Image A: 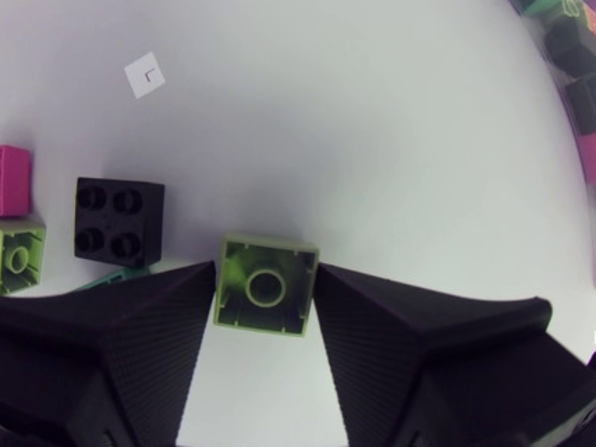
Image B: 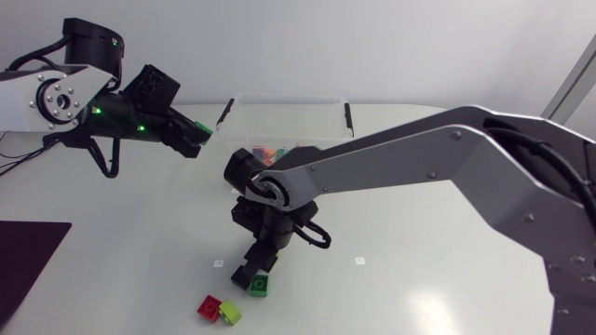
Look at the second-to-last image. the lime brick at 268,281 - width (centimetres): 3.6
